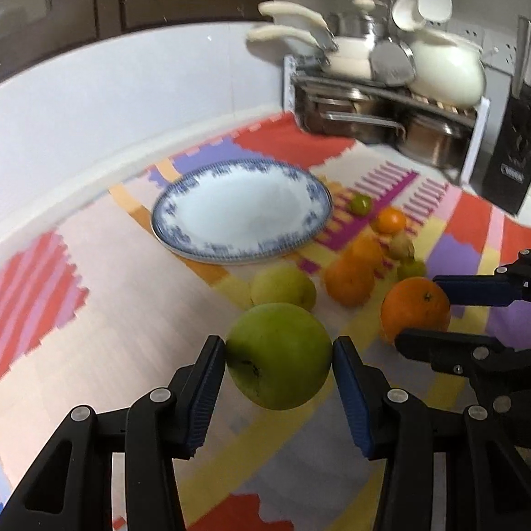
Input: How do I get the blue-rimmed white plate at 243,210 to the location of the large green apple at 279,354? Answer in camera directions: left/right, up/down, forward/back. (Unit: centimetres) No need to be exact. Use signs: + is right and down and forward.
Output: [+4, +11, -23]
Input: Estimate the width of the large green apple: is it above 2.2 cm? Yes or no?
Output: Yes
